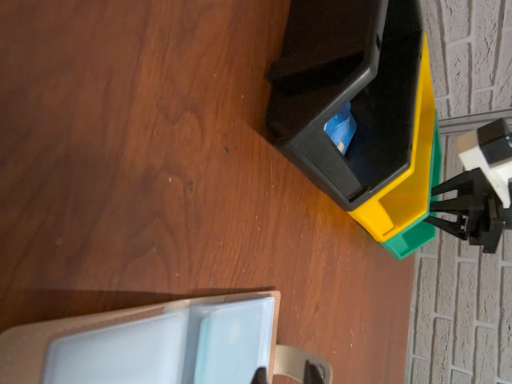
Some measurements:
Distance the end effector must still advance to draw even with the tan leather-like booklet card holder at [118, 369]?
0.6 inches
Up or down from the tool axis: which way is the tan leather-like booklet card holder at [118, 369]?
down
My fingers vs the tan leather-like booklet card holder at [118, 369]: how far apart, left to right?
3.0 inches left
